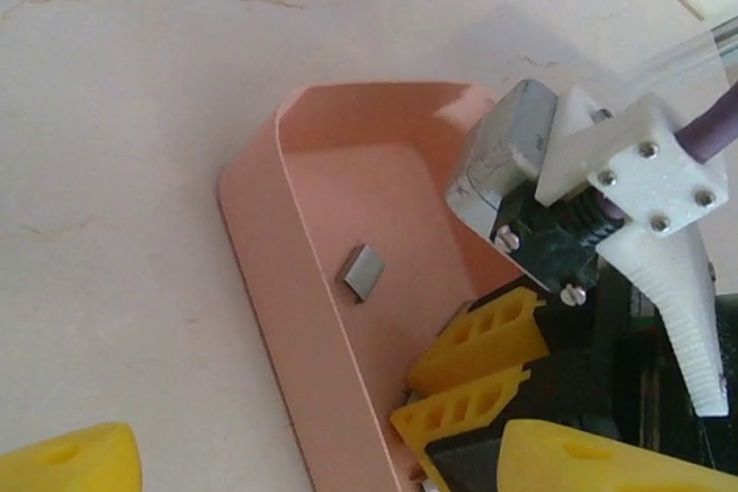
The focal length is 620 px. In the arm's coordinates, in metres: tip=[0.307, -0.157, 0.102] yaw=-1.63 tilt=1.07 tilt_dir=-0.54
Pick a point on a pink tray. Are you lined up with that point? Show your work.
Pink tray: pixel (348, 168)
Where the gripper would land, going straight down: (97, 478)
Offset right in the image ≈ 0.083 m
Offset up in the image ≈ 0.117 m
Image right, in the arm's axes = (cos(yaw), sin(yaw)) = (cos(-1.63), sin(-1.63)) = (-0.059, -0.998)
Image up, in the arm's axes = (-sin(yaw), cos(yaw)) = (0.998, -0.059)
Move = offset right * image right + offset up * image up = 0.083 * (-0.059, -0.998) + 0.117 * (0.998, -0.059) = (0.112, -0.090) m
Target = tip + move = (0.307, -0.157) + (0.112, -0.090) = (0.419, -0.247) m
Distance to move = sqrt(0.112^2 + (-0.090)^2) = 0.144 m
Lined up (within 0.02 m)? 0.144 >= 0.02, so no
